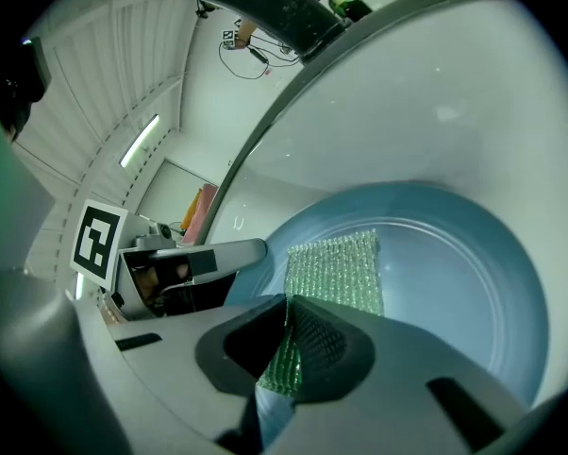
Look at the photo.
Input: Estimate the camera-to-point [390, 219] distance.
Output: ~0.107 m.
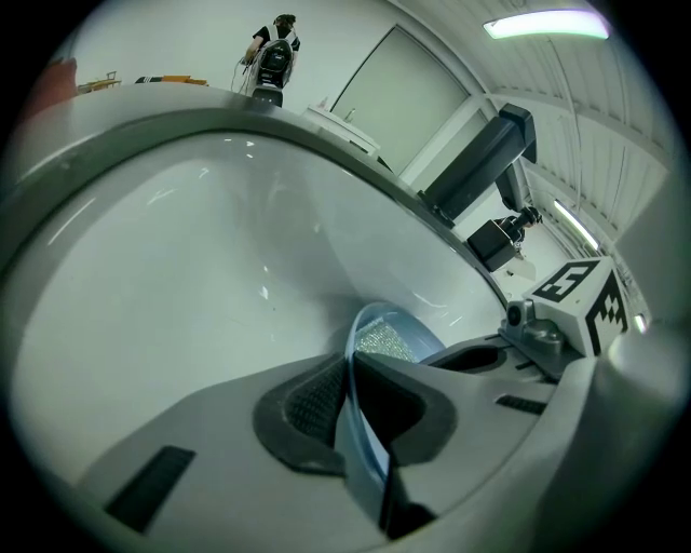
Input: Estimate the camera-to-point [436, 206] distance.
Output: ~0.172 m.
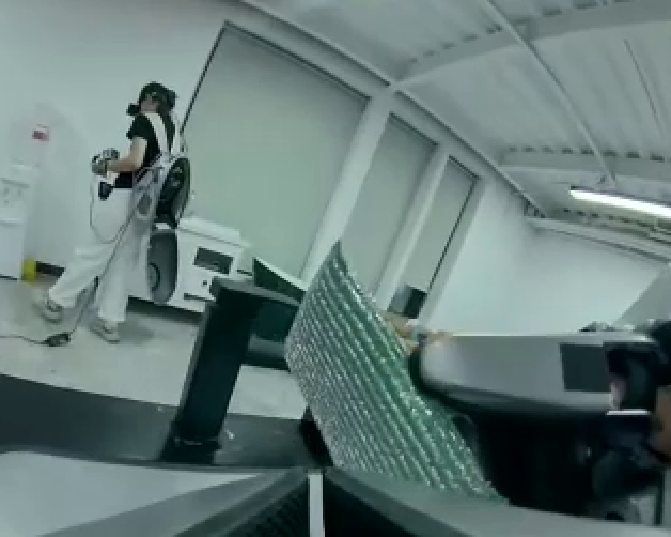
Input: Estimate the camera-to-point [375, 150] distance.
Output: ~3.258 m.
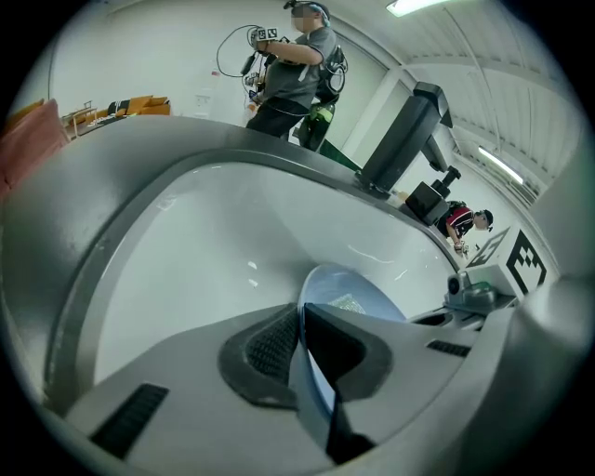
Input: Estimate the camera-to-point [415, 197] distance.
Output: ~0.256 m.
